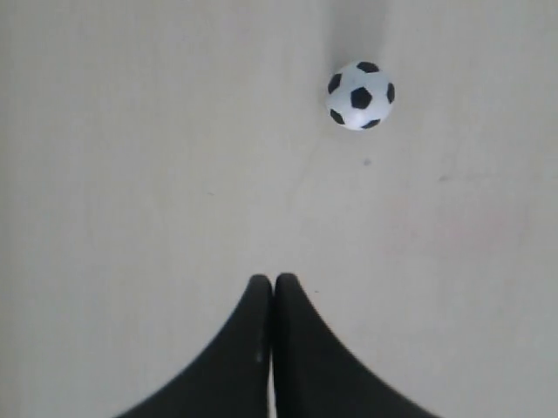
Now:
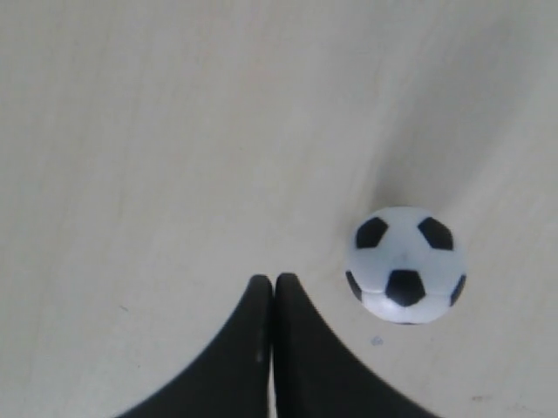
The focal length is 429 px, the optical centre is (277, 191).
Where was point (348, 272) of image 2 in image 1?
[331, 110]
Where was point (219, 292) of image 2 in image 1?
[264, 164]
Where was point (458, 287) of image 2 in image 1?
[389, 91]
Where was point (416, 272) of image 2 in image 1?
[363, 87]
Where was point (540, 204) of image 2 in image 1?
[427, 43]
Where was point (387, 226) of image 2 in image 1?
[341, 74]
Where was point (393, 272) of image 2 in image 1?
[352, 92]
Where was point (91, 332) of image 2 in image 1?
[198, 217]
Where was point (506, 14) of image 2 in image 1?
out of view
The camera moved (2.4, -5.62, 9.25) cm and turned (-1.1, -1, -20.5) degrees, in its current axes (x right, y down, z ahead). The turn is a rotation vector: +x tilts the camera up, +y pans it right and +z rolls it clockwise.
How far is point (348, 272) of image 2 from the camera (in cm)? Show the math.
In image 1: (331, 110)
Lens distortion: small
With the camera's turn undone = (331, 110) rotated by (1.1, 1, 20.5) degrees = (365, 127)
Parallax in y = 127 − 272 = -145 px
Pixels from centre = 127 − 191 = -64 px
Depth = (focal length × move down − pixels from centre × move ahead) / parallax = (429 × (-5.62) − (-64) × 9.25) / (-145) = (-2410.98 − (-592)) / (-145) = -1818.98 / (-145) = 12.5 cm
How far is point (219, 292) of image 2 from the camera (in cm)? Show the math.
In image 1: (264, 164)
Lens distortion: small
With the camera's turn undone = (264, 164) rotated by (1.1, 1, 20.5) degrees = (283, 154)
Parallax in y = 154 − 292 = -138 px
Pixels from centre = 154 − 191 = -37 px
Depth = (focal length × move down − pixels from centre × move ahead) / parallax = (429 × (-5.62) − (-37) × 9.25) / (-138) = (-2410.98 − (-342.25)) / (-138) = -2068.73 / (-138) = 15.0 cm
